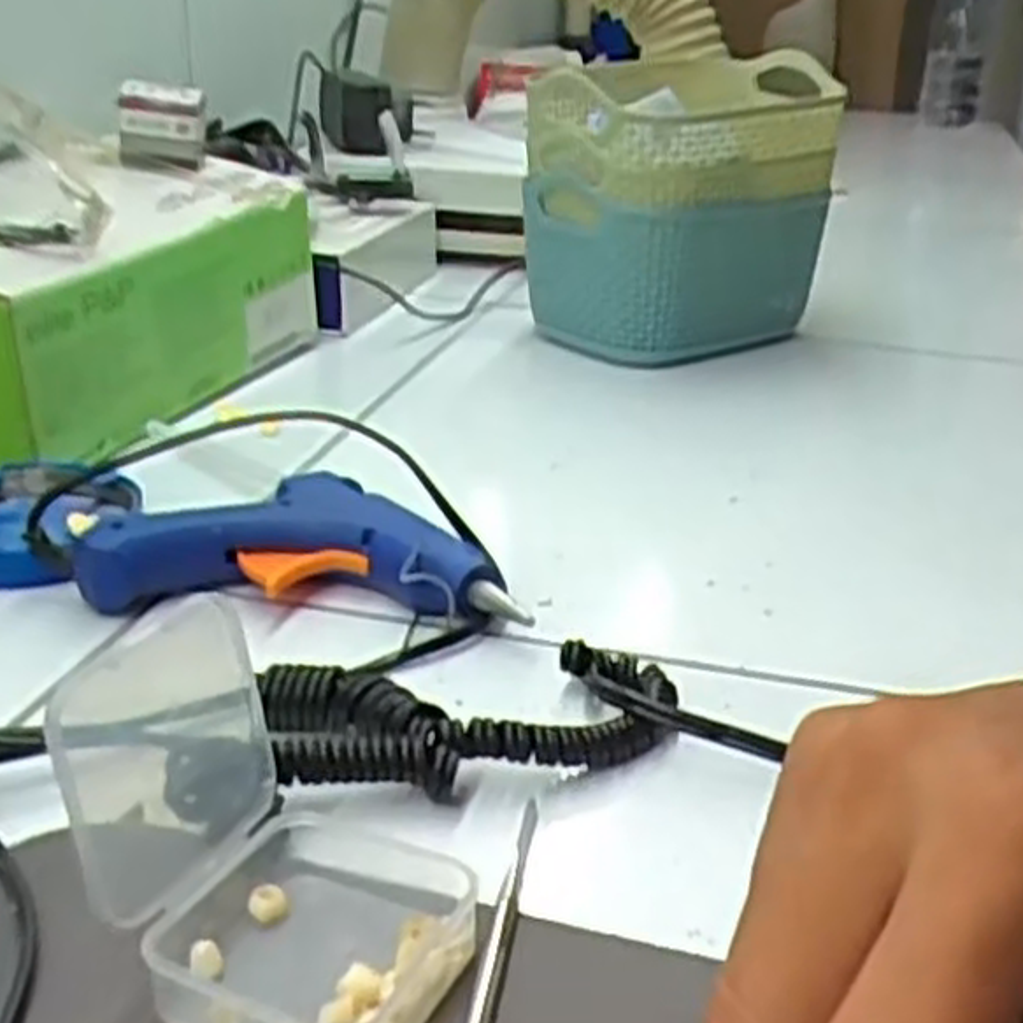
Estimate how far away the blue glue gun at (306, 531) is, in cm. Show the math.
Edges: (65, 546), (484, 555)
True size ≈ 14.2 cm
Apparent size = √((484 - 65)² + (555 - 546)²) = 419 px
Focal length ≈ 1280 px
Depth = focal length × true size / apparent size = 1280 × 14.2 / 419 = 43.4 cm
